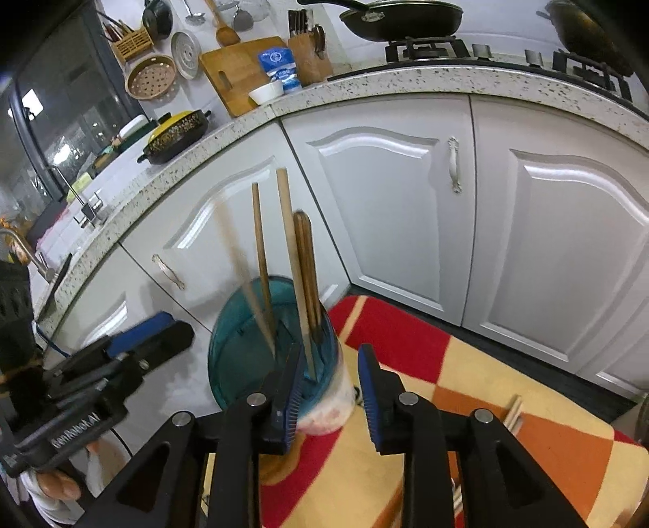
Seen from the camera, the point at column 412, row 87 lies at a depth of 0.267 m.
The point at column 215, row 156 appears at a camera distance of 0.442 m.
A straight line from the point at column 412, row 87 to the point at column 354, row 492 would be 0.523 m long.
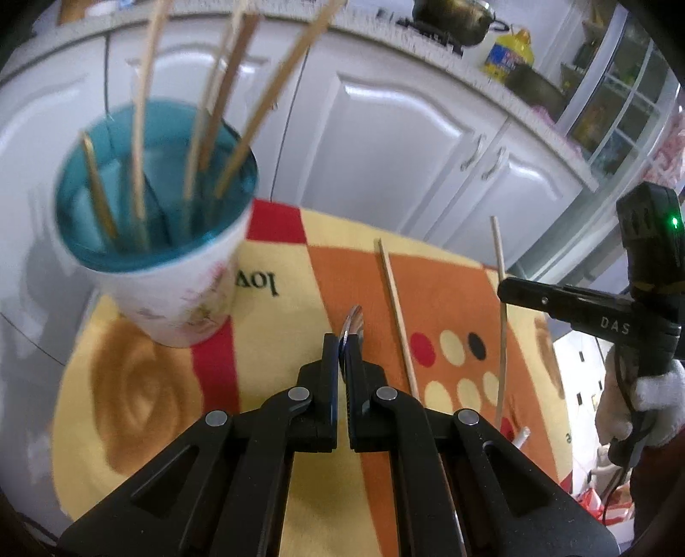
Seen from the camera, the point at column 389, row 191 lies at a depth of 0.608 m.
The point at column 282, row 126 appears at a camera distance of 0.459 m.
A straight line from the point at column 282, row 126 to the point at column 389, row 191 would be 0.294 m long.
